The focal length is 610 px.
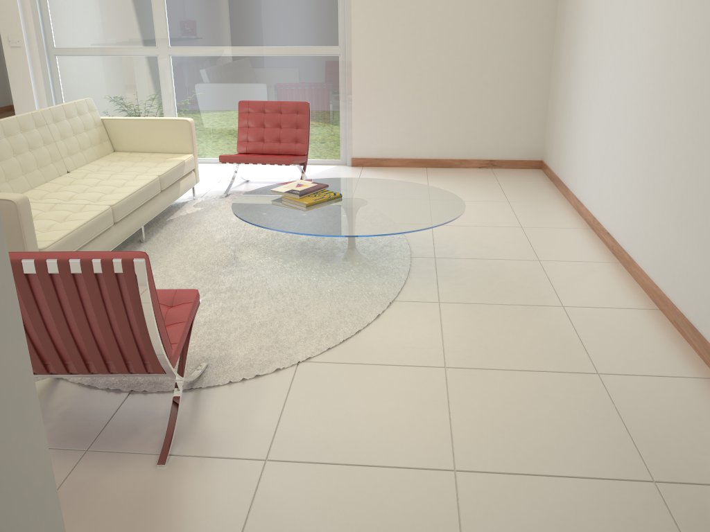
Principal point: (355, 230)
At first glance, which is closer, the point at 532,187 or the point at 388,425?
the point at 388,425

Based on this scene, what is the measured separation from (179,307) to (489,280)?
1.99 m

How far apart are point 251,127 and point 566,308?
3570mm

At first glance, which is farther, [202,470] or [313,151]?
[313,151]

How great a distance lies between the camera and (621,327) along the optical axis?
3.24 metres

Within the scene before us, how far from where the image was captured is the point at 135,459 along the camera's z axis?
230 centimetres

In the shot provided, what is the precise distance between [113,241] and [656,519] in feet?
10.9

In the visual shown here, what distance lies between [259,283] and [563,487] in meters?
2.19

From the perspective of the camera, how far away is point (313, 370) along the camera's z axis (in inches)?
113

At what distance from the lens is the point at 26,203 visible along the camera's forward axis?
306 centimetres

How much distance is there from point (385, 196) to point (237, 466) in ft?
7.60

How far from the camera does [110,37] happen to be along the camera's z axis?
664 centimetres

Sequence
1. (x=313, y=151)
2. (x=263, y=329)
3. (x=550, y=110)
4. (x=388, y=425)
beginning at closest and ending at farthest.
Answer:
(x=388, y=425), (x=263, y=329), (x=550, y=110), (x=313, y=151)

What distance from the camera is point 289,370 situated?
113 inches

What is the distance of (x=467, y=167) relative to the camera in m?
6.68

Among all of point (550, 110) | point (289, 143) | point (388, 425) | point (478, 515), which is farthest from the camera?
point (550, 110)

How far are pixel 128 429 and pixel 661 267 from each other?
2.88 m

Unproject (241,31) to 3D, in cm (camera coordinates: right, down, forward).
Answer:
(-120, -210, 650)

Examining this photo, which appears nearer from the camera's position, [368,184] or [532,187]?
[368,184]

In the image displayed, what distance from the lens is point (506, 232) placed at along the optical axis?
4.69m

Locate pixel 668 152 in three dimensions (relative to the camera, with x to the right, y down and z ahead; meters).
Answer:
(1.74, -0.43, 3.41)

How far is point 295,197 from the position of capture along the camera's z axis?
13.4ft

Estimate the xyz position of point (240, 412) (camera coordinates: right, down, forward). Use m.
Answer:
(-0.48, 0.77, 2.57)
